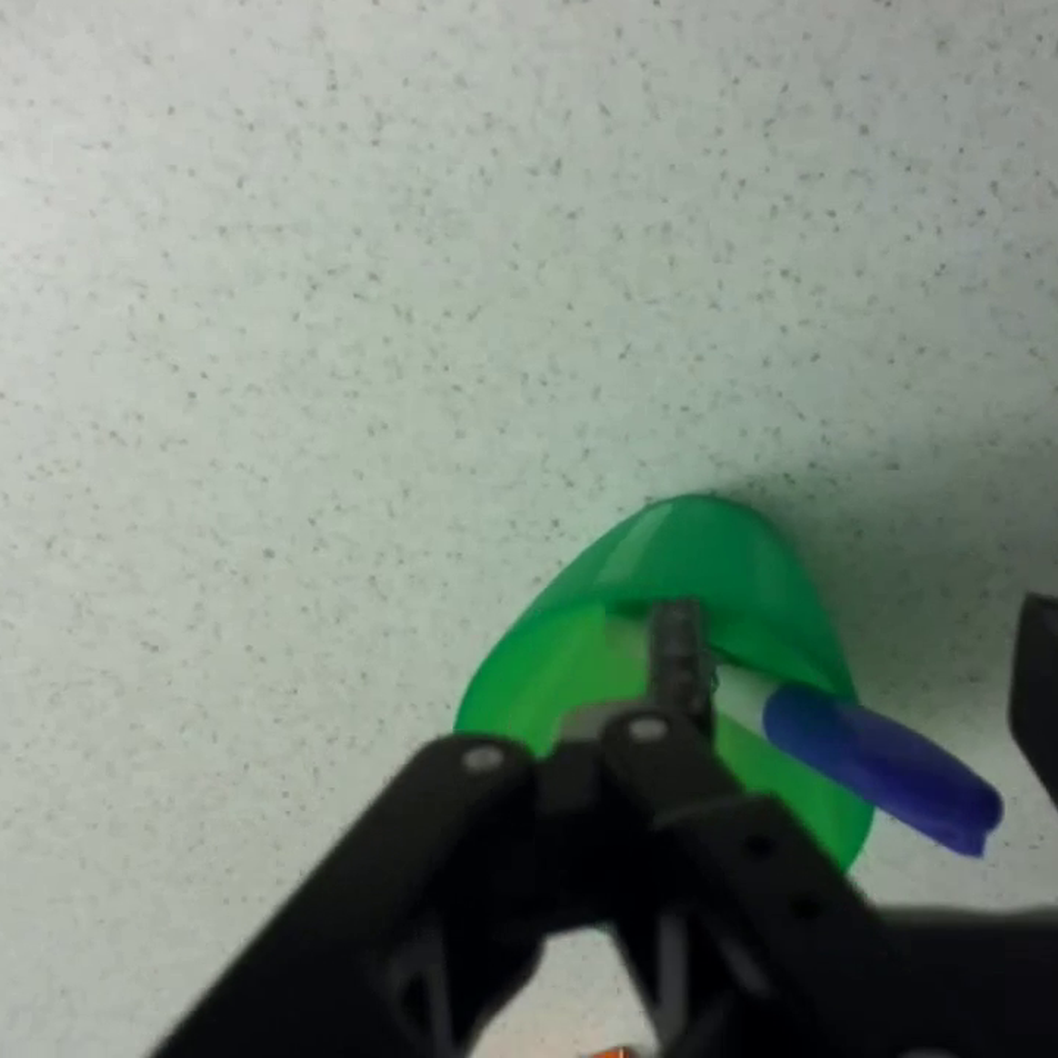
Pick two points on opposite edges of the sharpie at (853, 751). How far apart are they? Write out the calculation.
Actual size ≈ 1.3 cm
Edges: (837, 781), (875, 713)
Size in the image = √((875 − 837)² + (781 − 713)²) = 78 px
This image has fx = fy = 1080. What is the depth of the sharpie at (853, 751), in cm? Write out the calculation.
Distance from the camera = focal length × actual size ÷ size in the image = 1080 × 1.3 ÷ 78 = 18.0 cm
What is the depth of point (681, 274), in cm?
24.4
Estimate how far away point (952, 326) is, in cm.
24.1
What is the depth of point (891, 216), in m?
0.233
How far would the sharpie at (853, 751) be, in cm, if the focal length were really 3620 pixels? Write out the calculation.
Distance from the camera = focal length × actual size ÷ size in the image = 3620 × 1.3 ÷ 78 = 60.3 cm
